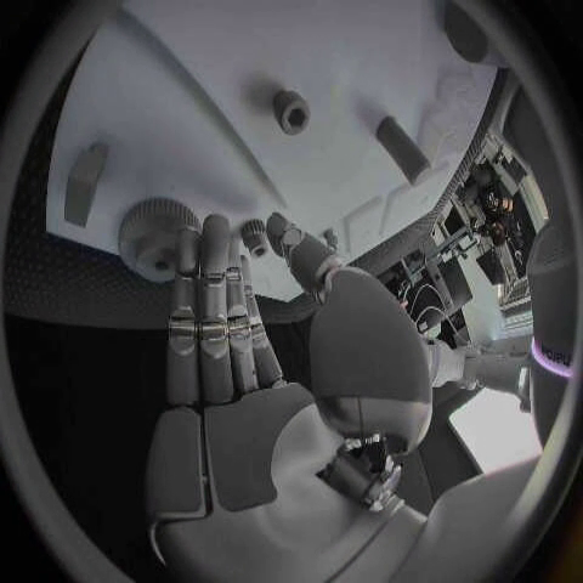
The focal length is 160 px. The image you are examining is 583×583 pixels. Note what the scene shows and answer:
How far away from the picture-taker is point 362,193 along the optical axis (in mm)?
150

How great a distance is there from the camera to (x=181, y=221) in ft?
0.275

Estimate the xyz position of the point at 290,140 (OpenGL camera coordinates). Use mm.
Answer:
(2, 65, -74)

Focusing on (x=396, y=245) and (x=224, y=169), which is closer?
(x=224, y=169)

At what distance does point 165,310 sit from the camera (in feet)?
0.640

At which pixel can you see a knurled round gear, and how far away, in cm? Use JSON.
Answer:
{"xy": [151, 232], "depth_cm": 7.6}

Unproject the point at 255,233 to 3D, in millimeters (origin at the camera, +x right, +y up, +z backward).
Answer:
(-25, 37, -126)

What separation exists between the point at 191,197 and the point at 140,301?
143mm

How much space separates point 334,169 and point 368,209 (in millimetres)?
90

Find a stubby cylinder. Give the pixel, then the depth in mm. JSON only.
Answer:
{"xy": [400, 148], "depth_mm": 68}

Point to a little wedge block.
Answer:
(86, 182)

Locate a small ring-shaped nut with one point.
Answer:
(292,111)

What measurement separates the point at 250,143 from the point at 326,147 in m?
0.048

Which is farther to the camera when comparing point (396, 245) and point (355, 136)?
point (396, 245)

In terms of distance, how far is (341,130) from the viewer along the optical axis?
0.254ft

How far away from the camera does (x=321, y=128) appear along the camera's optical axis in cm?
7.3

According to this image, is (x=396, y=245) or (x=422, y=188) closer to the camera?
(x=422, y=188)

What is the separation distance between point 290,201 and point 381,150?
0.277 feet

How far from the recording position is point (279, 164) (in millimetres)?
84

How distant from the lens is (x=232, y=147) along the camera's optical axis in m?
0.075

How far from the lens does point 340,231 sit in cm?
20.3
